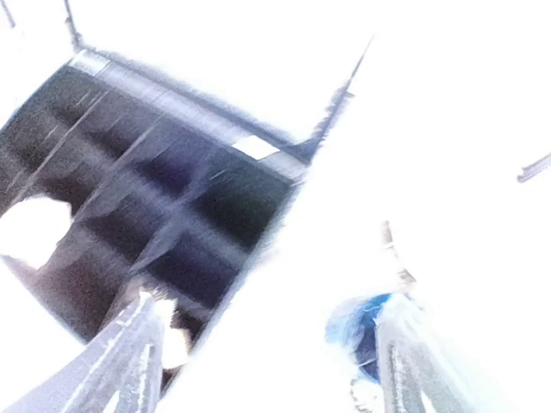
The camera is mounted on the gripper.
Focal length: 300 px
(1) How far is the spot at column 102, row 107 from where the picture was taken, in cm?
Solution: 36 cm from the camera.
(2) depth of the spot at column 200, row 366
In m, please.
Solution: The camera is 0.27 m from the spot at column 200, row 366.
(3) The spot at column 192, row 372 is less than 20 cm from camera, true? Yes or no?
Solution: No
